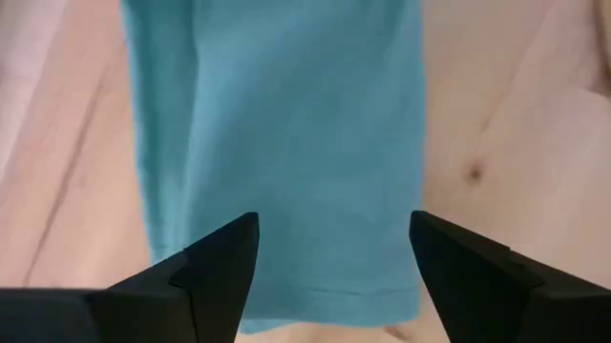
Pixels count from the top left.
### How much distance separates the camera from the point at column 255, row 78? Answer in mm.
171 mm

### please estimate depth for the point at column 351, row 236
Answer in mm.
169 mm

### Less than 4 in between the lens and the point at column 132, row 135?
no

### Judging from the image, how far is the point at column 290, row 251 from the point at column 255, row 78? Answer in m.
0.099 m

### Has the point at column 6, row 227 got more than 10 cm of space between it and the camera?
yes

